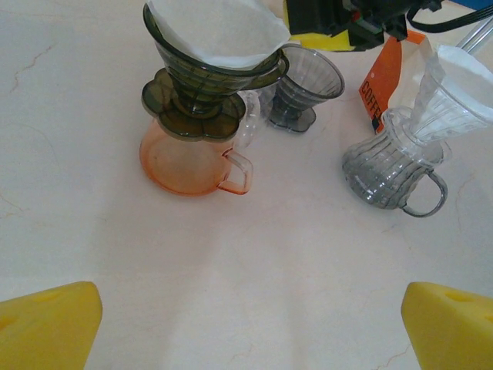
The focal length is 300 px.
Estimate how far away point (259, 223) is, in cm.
34.5
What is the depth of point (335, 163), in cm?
44.7
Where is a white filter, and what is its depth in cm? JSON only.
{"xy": [219, 30], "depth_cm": 22.5}
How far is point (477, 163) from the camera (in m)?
0.594
